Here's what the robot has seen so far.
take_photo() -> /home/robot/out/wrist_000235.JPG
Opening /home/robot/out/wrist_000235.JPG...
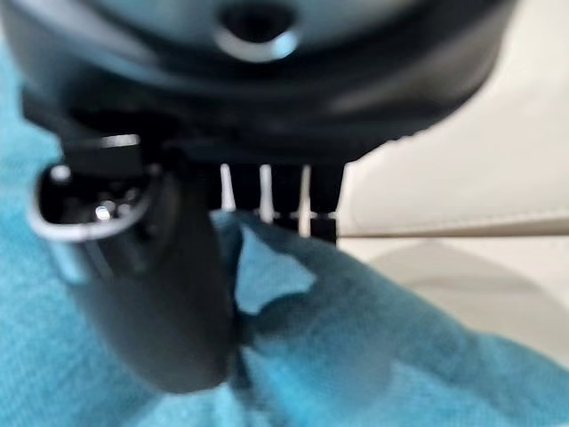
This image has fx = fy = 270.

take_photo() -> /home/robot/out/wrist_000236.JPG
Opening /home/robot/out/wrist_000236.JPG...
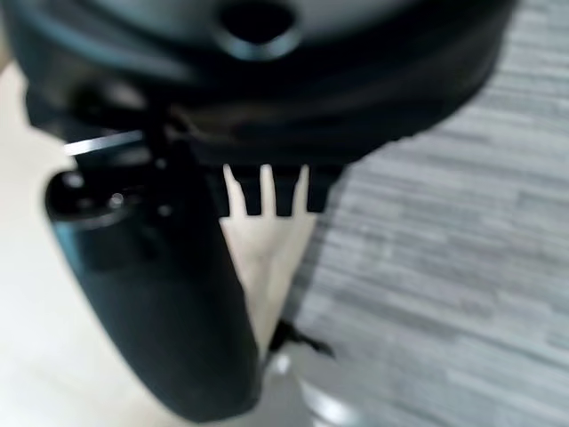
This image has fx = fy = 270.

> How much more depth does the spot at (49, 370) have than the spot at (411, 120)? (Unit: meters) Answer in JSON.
{"value_m": 0.231}
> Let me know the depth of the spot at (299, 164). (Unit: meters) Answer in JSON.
{"value_m": 0.078}
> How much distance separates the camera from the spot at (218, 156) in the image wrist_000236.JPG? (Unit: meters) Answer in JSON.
{"value_m": 0.073}
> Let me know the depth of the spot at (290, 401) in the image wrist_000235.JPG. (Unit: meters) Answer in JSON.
{"value_m": 0.088}
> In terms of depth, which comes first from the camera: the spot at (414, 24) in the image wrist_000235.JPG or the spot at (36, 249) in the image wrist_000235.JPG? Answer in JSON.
{"value": "spot at (414, 24) in the image wrist_000235.JPG"}
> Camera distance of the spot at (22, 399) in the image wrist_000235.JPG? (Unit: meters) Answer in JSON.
{"value_m": 0.092}
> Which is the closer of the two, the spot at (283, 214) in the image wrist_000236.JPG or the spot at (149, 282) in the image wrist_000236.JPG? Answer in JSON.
{"value": "spot at (149, 282) in the image wrist_000236.JPG"}
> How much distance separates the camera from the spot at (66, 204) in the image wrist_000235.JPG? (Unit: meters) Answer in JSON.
{"value_m": 0.061}
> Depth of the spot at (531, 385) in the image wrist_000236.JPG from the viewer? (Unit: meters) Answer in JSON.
{"value_m": 0.498}
